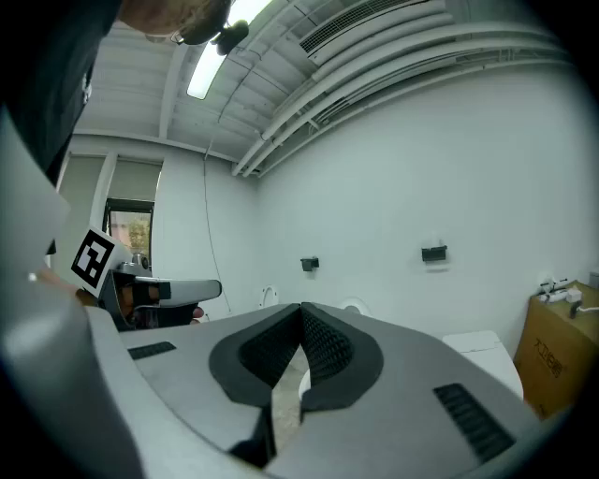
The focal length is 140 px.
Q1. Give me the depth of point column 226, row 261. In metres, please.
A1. ~1.907 metres

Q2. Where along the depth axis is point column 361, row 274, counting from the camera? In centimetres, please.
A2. ~117.8 centimetres

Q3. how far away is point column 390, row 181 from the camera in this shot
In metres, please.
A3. ~1.008 metres

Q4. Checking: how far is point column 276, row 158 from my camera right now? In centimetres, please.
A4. ~210.6 centimetres

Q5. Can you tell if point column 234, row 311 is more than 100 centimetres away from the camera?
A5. yes

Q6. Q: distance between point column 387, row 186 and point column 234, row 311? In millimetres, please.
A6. ~2437 millimetres

